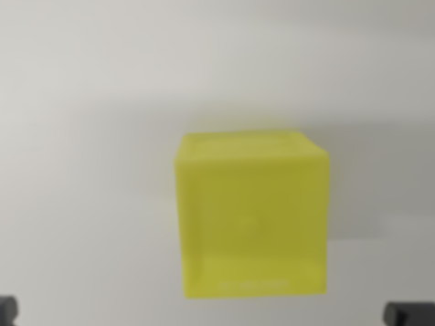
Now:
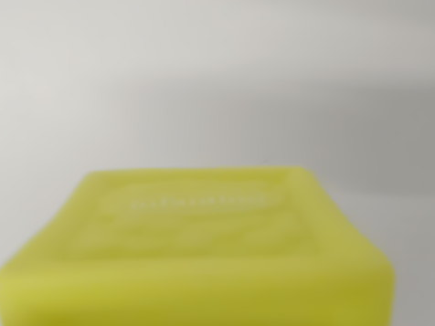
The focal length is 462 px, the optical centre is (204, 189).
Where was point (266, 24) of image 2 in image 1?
[314, 33]
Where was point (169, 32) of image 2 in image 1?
[199, 44]
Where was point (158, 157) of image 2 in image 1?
hidden
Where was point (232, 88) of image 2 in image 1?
[273, 108]
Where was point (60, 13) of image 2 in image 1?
[71, 24]
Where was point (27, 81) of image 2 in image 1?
[33, 105]
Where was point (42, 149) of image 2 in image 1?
[50, 183]
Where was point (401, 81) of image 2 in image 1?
out of view
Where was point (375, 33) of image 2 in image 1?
out of view
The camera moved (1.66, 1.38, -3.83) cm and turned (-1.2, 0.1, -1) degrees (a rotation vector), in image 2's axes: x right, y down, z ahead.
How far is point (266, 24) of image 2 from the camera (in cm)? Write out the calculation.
Same point in image 1: (314, 33)
Lens distortion: small
With the camera's turn undone = (314, 33) rotated by (1.2, -0.1, 1) degrees = (317, 24)
Disparity in x = 317 − 266 = 51 px
Pixels from centre = 317 − 204 = 113 px
Depth = (focal length × move right − pixels from centre × move ahead) ÷ disparity = (462 × 1.66 − 113 × (-3.83)) ÷ 51 = (766.92 − (-432.79)) ÷ 51 = 1199.71 ÷ 51 = 23.5 cm
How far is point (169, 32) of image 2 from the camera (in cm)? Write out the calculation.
Same point in image 1: (199, 44)
Lens distortion: small
With the camera's turn undone = (199, 44) rotated by (1.2, -0.1, 1) degrees = (201, 33)
Disparity in x = 201 − 169 = 32 px
Pixels from centre = 201 − 204 = -3 px
Depth = (focal length × move right − pixels from centre × move ahead) ÷ disparity = (462 × 1.66 − (-3) × (-3.83)) ÷ 32 = (766.92 − 11.49) ÷ 32 = 755.43 ÷ 32 = 23.6 cm
